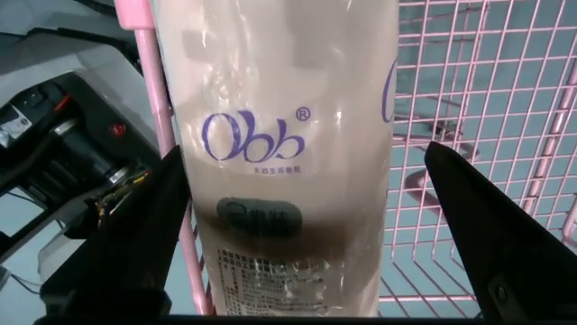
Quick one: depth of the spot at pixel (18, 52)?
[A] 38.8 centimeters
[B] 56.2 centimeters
B
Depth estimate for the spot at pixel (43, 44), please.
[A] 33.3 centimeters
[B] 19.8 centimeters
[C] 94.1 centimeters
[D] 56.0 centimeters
D
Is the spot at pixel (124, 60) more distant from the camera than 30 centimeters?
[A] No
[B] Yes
B
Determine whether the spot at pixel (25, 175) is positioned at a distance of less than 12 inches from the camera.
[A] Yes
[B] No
B
